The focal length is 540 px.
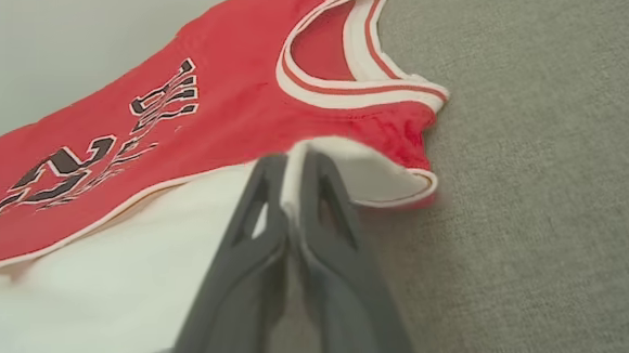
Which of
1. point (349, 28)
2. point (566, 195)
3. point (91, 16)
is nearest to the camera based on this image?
point (566, 195)

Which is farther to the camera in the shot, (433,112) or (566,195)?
(433,112)

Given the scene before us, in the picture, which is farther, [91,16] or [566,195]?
[91,16]

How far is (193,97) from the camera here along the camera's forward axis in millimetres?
317

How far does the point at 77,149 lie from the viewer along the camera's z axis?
1.168 feet

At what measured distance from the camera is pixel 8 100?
63.8cm

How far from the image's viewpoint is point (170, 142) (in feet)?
0.957

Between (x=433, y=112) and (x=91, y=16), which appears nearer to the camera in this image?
(x=433, y=112)

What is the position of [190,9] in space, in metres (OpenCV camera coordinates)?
(-0.133, -0.179, 0.552)

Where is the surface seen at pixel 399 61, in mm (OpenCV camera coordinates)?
(45, -61, 275)

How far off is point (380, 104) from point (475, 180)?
0.058 metres

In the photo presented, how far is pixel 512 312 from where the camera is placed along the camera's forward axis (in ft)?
0.555

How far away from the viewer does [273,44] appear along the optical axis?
0.315 metres

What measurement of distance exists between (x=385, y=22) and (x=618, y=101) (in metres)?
0.148

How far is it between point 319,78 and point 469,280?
134 mm

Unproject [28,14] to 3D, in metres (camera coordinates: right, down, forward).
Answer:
(-0.311, -0.176, 0.558)

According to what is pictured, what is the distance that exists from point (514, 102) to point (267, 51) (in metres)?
0.151

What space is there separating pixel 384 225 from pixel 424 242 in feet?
0.058

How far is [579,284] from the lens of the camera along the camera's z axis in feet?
0.542

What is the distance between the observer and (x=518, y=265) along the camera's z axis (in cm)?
17.7

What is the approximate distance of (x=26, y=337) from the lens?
0.475ft

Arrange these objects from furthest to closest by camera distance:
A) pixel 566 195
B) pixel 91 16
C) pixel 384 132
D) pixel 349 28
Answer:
pixel 91 16 → pixel 349 28 → pixel 384 132 → pixel 566 195

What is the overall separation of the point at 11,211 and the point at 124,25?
31.0 cm
